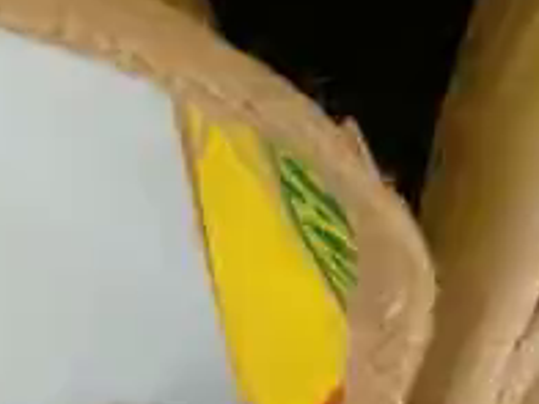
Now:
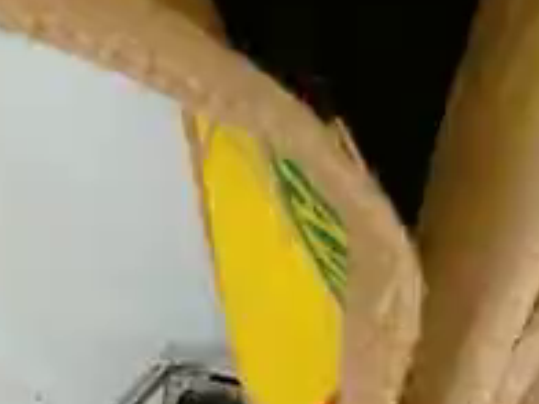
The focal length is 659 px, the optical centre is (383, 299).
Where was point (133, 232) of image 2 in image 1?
[58, 281]
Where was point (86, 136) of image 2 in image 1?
[3, 173]
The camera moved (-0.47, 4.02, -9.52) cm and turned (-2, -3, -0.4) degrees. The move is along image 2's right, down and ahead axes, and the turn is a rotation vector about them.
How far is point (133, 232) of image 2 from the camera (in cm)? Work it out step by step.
Same point in image 1: (58, 281)
Lens distortion: small
Corrected for the turn = (58, 281) rotated by (2, 3, 0.4) degrees = (100, 257)
Parallax in x = 100 - 133 = -33 px
Pixels from centre = 100 - 383 = -283 px
Depth = (focal length * move right - pixels from centre * move ahead) / parallax = (659 * (-0.47) - (-283) * (-9.52)) / (-33) = (-309.73 - 2694.16) / (-33) = -3003.89 / (-33) = 91.0 cm
